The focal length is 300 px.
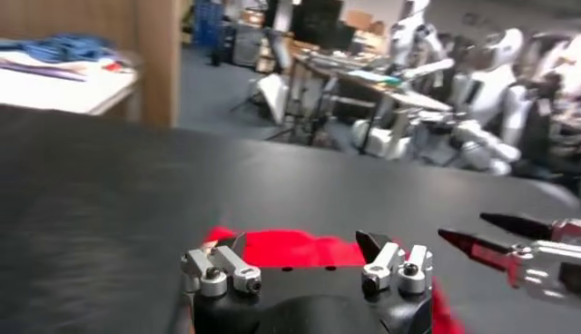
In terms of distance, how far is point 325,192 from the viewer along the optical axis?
0.513m

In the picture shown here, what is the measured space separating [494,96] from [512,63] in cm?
24.8

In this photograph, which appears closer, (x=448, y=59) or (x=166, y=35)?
(x=166, y=35)

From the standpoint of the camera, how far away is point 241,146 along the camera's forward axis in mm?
607

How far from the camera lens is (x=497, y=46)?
1741 mm

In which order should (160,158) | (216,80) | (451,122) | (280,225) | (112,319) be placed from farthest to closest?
1. (216,80)
2. (451,122)
3. (160,158)
4. (280,225)
5. (112,319)

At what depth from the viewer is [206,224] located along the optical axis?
373 mm

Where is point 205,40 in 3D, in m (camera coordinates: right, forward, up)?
(-2.036, 7.059, 3.031)

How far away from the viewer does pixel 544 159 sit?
2390 mm

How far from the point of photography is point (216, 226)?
0.375 meters

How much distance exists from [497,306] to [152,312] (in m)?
0.387

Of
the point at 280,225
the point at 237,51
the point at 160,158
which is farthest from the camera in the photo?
the point at 237,51

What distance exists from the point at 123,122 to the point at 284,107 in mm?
3004

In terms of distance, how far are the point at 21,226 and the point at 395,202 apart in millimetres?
520

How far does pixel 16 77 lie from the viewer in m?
0.682

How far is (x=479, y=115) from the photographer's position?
6.097ft

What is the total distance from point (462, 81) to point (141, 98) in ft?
6.473

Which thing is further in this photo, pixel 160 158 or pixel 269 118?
pixel 269 118

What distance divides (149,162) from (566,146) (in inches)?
145.42

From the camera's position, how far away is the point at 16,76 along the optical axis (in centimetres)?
68.8

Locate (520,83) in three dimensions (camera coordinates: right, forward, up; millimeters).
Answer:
(1322, 1699, 489)

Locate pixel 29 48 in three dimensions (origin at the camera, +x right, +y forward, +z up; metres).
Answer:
(-0.660, 0.746, 0.301)

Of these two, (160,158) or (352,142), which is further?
(352,142)
